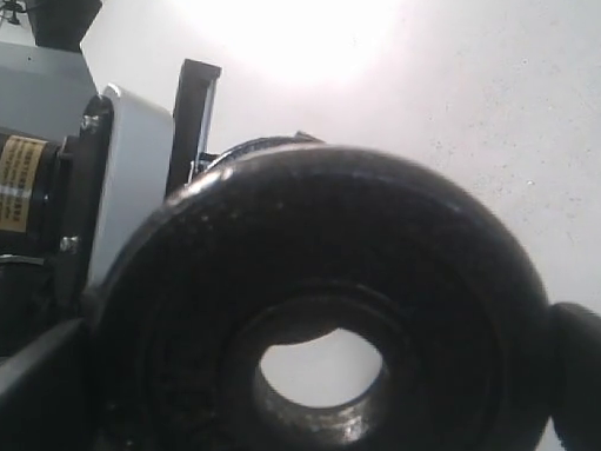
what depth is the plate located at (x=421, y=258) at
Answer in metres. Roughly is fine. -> About 0.09 m
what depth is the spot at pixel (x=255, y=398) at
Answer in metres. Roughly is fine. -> About 0.09 m
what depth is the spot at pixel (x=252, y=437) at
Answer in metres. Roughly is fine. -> About 0.08 m
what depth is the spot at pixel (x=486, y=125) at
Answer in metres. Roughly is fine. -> About 0.41 m
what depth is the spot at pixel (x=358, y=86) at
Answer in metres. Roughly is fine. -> About 0.50 m
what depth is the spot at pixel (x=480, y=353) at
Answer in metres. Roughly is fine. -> About 0.10 m
